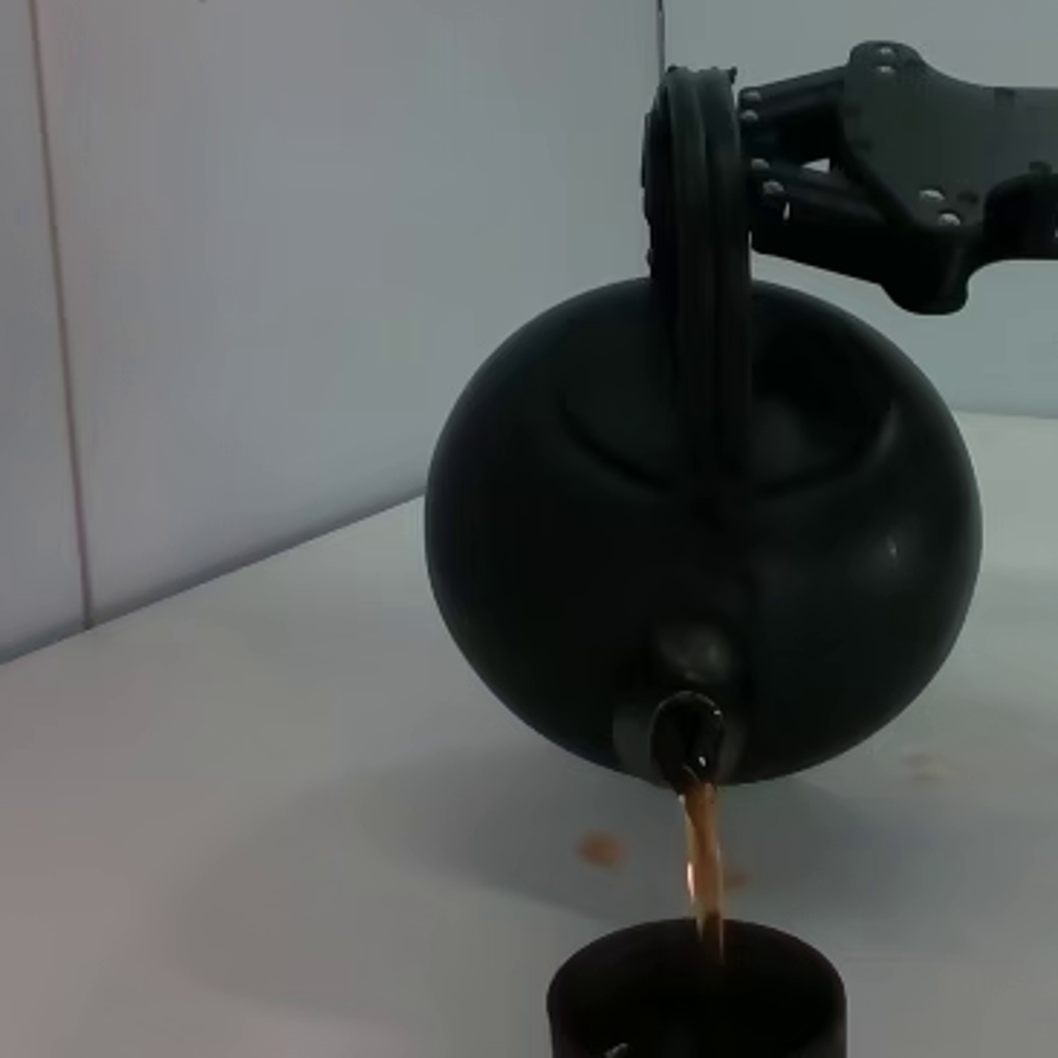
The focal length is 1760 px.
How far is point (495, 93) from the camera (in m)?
0.80
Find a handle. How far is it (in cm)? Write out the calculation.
Position in the image: (689, 221)
Edges: (691, 70), (710, 480)
Span in the image = sqrt((710 - 691)^2 + (480 - 70)^2) = 410 px
True span ≈ 8.4 cm
Distance = focal length * true span / span in the image = 1760 * 8.4 / 410 = 36.1 cm
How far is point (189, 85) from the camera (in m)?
0.64
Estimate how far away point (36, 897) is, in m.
0.42
